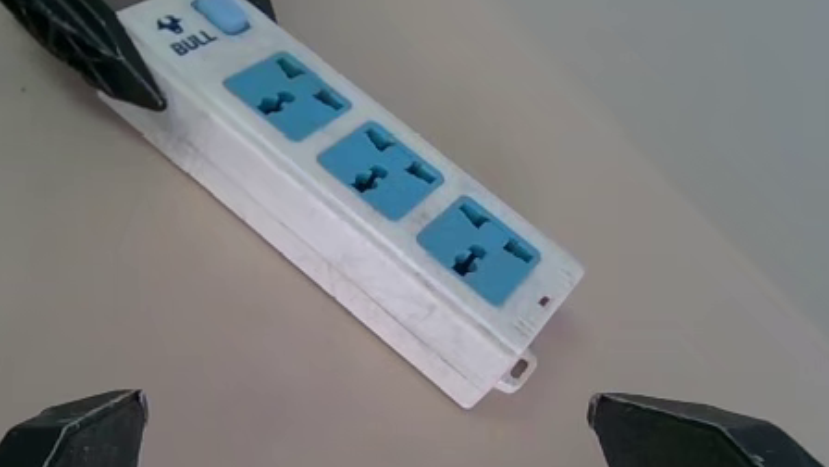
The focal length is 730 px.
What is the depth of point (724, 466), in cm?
7.5
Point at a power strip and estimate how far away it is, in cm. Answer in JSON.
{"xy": [430, 260], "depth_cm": 22.4}
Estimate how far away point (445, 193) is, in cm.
24.1
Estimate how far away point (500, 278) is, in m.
0.23
